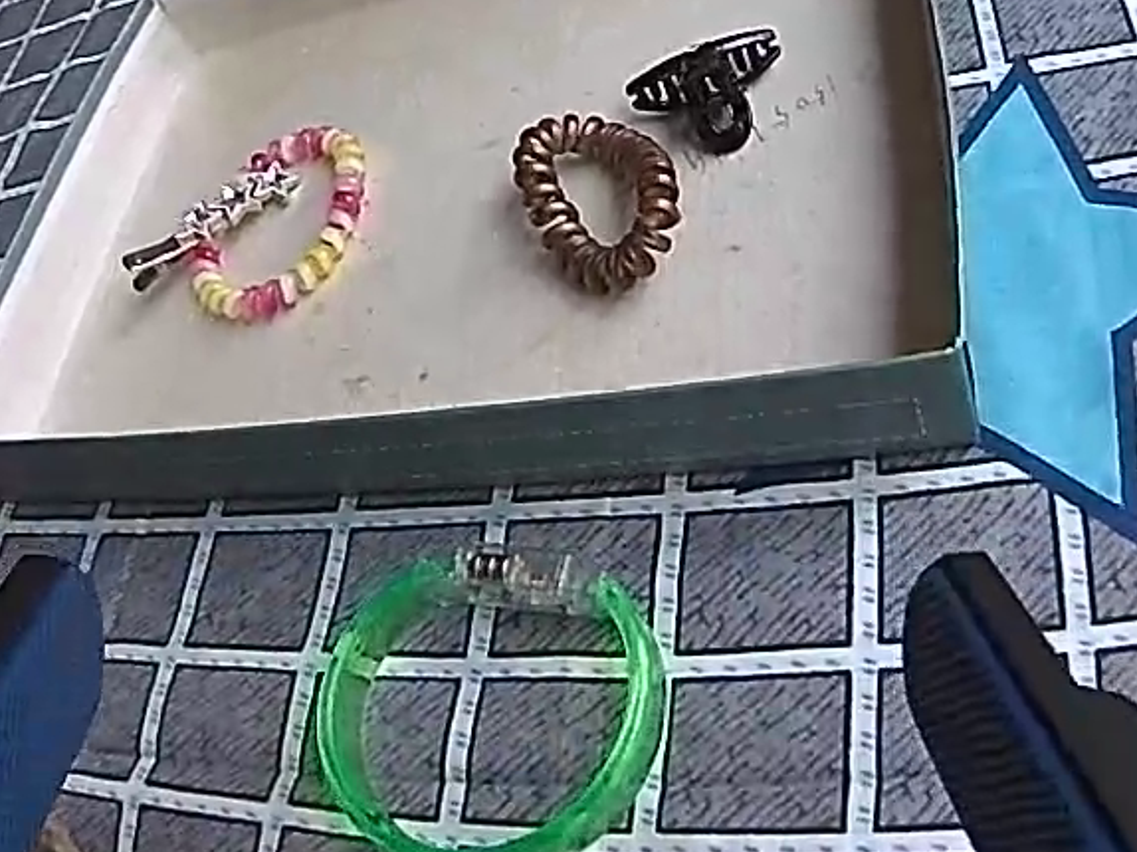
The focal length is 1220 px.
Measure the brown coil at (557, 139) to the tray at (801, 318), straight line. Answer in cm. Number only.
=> 8.7
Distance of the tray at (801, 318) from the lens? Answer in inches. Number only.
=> 10.9
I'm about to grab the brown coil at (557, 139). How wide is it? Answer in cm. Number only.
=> 4.0
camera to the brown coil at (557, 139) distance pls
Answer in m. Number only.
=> 0.328
